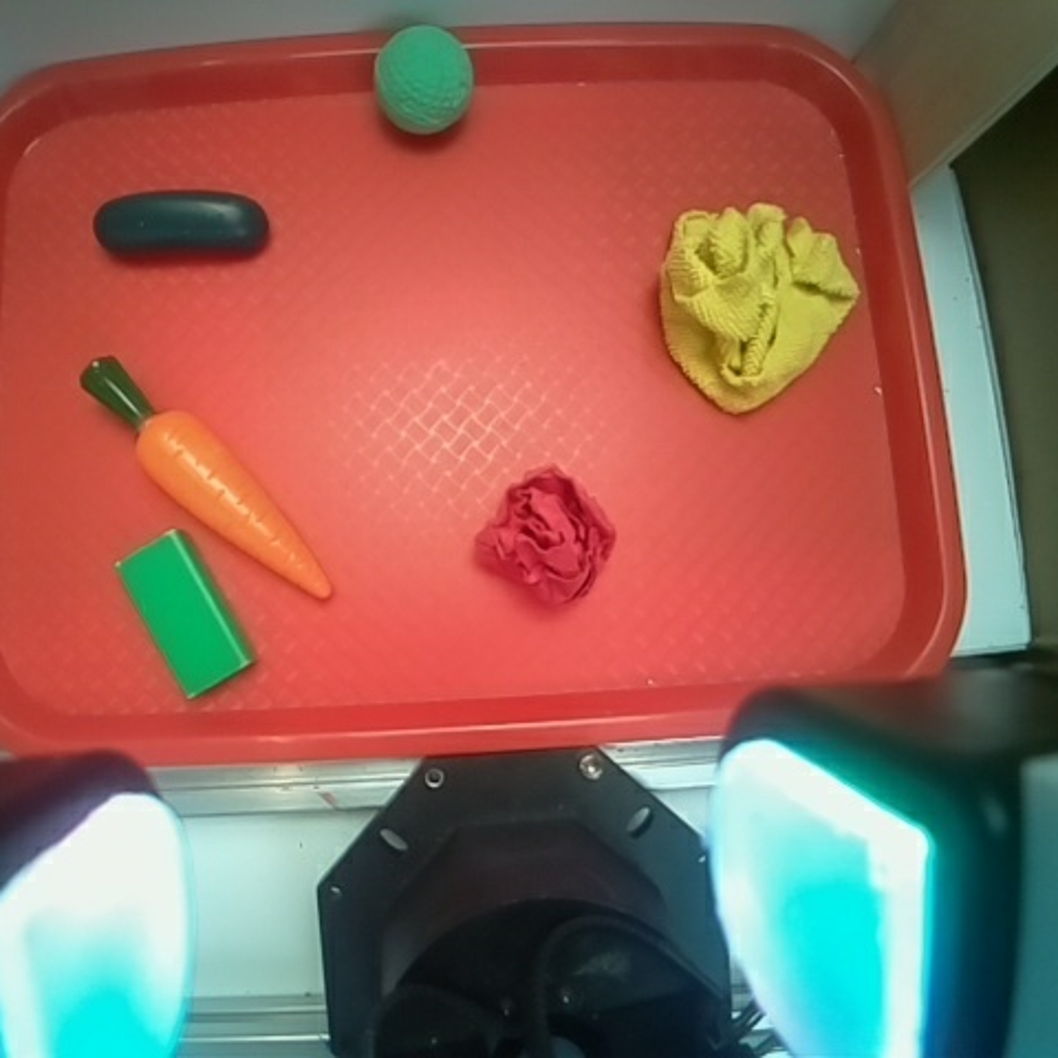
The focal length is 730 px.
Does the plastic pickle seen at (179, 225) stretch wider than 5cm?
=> Nope.
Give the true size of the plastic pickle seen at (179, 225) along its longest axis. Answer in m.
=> Roughly 0.071m.
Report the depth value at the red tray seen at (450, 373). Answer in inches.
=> Roughly 11.7in.
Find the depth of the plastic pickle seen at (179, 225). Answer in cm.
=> Roughly 28.5cm.
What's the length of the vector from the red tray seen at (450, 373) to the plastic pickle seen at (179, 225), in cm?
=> Roughly 12.3cm.
